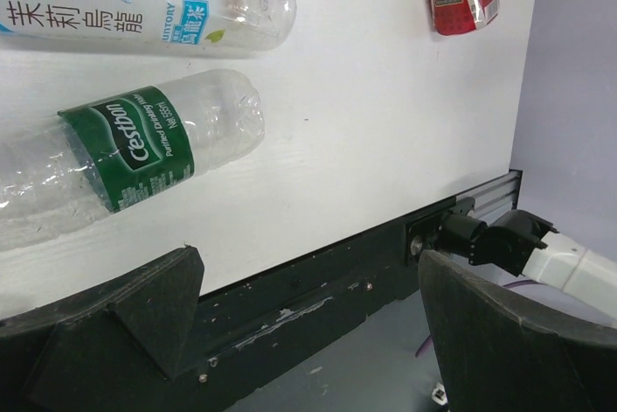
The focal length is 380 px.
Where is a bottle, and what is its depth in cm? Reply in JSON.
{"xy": [38, 181], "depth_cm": 19.3}
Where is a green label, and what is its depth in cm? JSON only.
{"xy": [128, 129], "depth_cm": 21.4}
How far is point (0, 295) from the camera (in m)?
0.239
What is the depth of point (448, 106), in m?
0.546
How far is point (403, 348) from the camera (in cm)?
63.9
